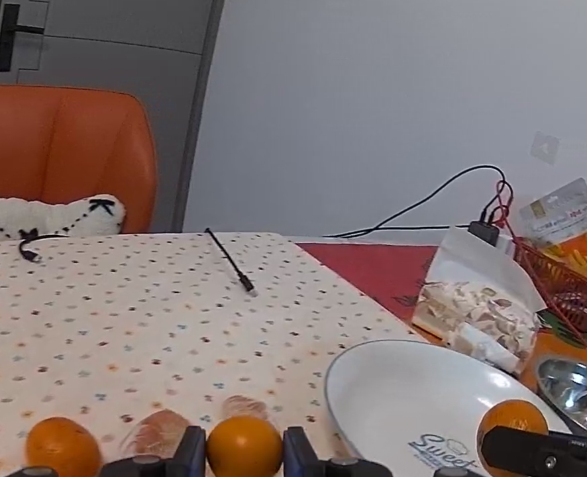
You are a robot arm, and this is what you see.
For pixel column 16, row 17 versus pixel column 127, row 263, the deeper object is pixel column 16, row 17.
For pixel column 375, row 18 versus pixel column 260, row 72, the deeper object is pixel column 260, row 72.
For pixel column 166, row 83 versus pixel column 483, row 379, the deeper object is pixel column 166, row 83.
The distance between the camera and pixel column 348, row 339 comes out to 0.47 m.
